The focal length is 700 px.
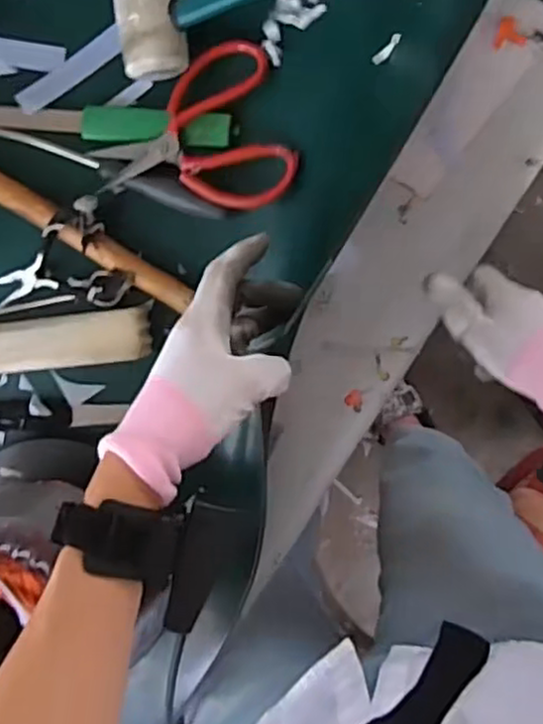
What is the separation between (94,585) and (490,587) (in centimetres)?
29.4

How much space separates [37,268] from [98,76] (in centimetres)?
15.8

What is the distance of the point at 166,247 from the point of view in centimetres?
54.0

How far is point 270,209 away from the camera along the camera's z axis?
0.500 meters

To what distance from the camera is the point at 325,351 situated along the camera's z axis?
0.544 m

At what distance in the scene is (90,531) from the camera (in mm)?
375

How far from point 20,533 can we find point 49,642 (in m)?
0.146

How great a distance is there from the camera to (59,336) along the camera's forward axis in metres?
0.535

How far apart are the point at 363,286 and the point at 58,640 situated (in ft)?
1.002

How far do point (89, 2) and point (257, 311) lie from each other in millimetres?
284

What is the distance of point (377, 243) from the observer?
517mm

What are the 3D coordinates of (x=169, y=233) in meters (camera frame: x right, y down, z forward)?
(-0.079, -0.102, 0.536)

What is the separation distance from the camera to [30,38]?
0.527 m

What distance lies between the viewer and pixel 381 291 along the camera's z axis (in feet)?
1.722

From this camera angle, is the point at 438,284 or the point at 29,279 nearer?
the point at 438,284

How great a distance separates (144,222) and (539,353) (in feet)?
0.988

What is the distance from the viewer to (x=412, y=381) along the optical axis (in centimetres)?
123.8

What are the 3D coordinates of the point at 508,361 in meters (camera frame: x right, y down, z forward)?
(0.152, -0.003, 0.459)

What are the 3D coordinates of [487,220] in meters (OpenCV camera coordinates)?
(0.157, -0.106, 0.508)
